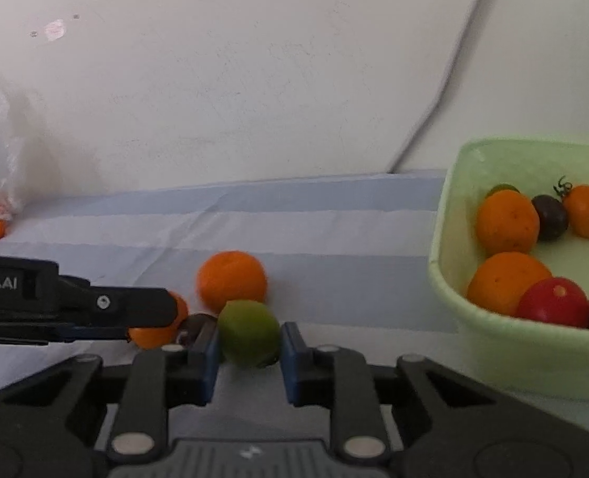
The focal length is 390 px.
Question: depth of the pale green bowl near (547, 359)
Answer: 4 inches

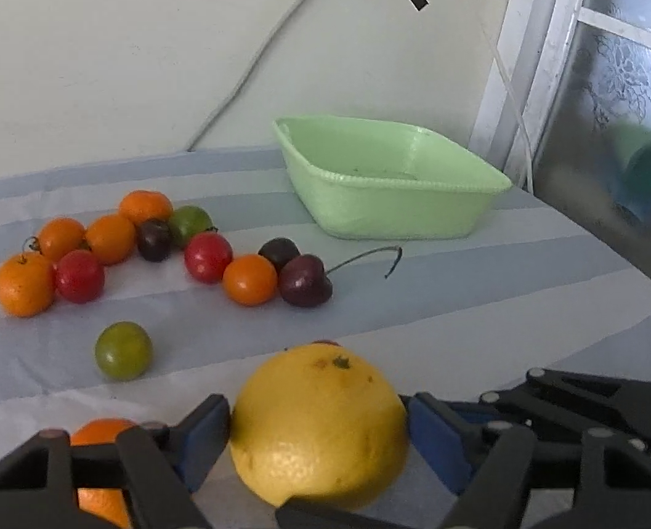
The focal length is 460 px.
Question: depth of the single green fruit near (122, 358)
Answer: 7 inches

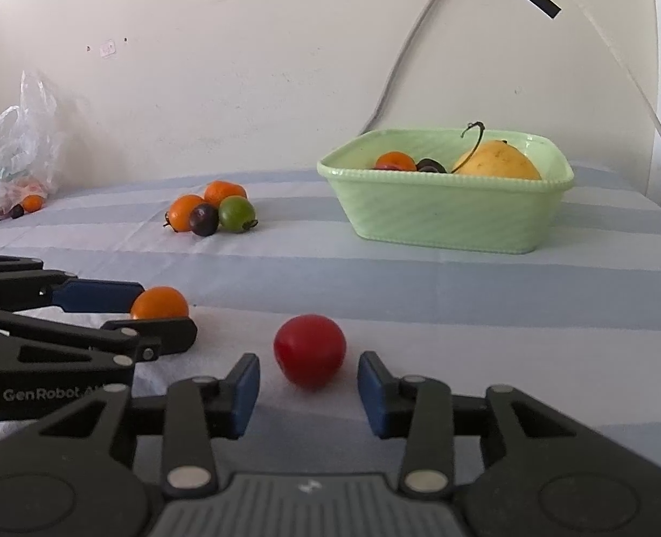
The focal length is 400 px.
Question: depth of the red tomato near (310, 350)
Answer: 5 inches

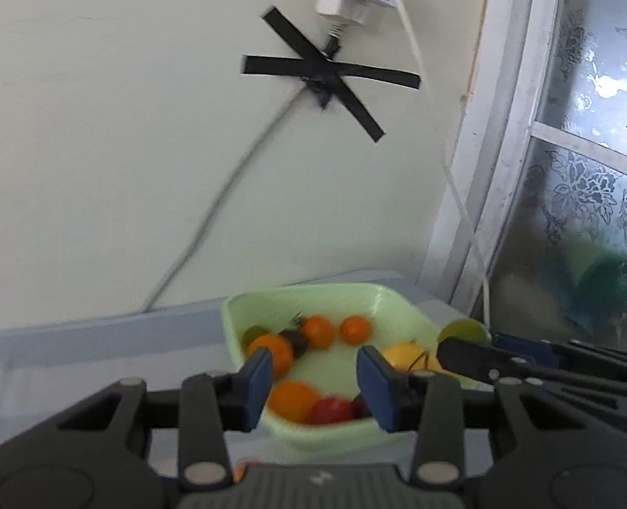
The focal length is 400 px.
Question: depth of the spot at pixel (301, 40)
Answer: 13 inches

